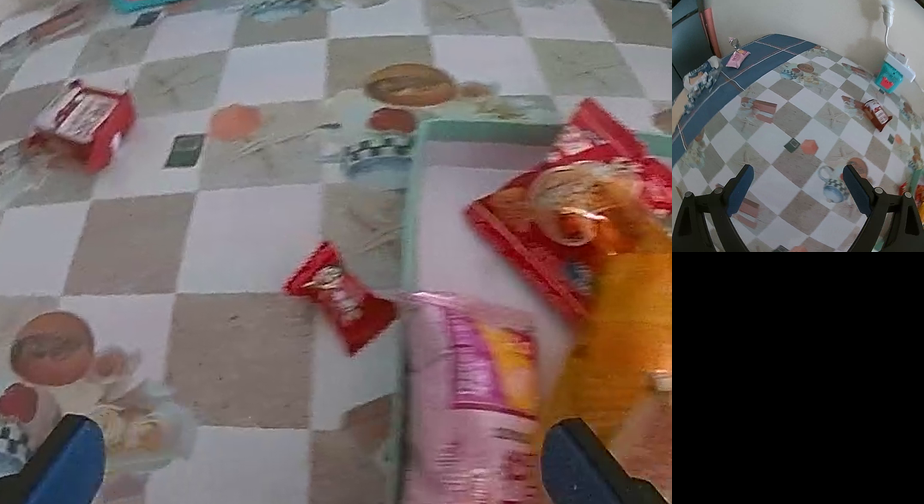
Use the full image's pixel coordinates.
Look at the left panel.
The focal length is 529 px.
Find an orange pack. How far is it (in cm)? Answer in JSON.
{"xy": [623, 321], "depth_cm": 16.0}
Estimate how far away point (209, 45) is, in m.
0.341
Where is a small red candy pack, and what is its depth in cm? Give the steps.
Pixel: (340, 297)
Endpoints: (303, 262), (379, 335)
Span in the image = sqrt((379 - 303)^2 + (335 - 262)^2) = 105 px
Physical span: about 4.4 cm
Depth = focal length * physical span / span in the image = 529 * 4.4 / 105 = 22.2 cm
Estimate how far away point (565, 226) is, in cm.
19.8
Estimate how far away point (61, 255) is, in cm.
26.3
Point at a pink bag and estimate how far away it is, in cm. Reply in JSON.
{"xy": [468, 432], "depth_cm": 14.7}
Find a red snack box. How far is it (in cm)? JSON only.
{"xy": [84, 117], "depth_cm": 28.1}
